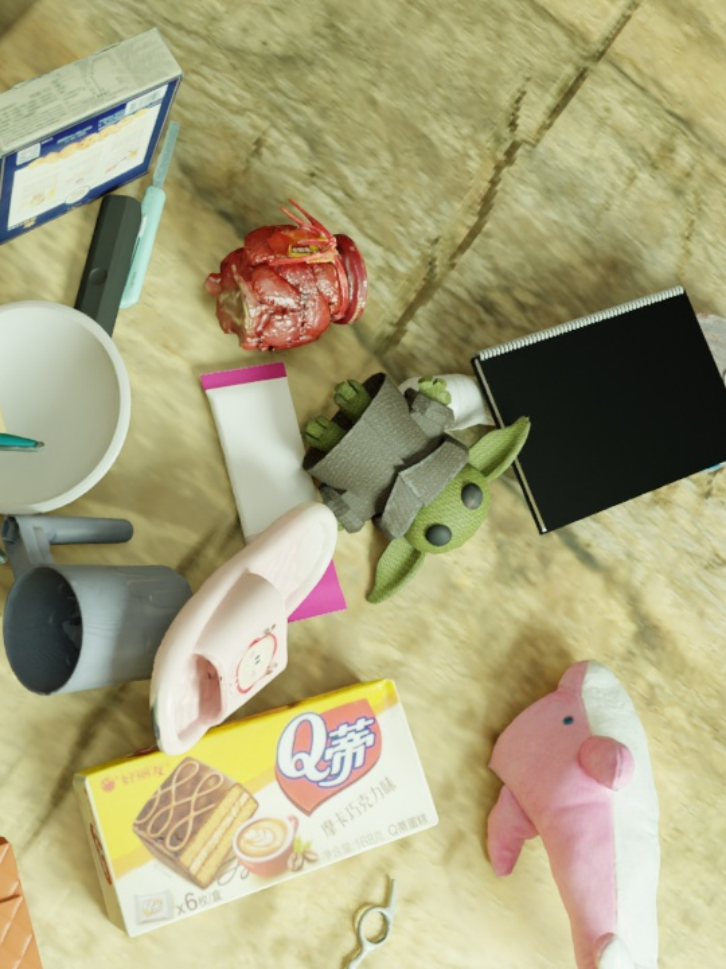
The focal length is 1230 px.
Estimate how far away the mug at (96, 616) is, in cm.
82.5
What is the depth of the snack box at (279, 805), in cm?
85.3
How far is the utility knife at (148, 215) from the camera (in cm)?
94.8
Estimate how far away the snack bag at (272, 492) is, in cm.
92.7
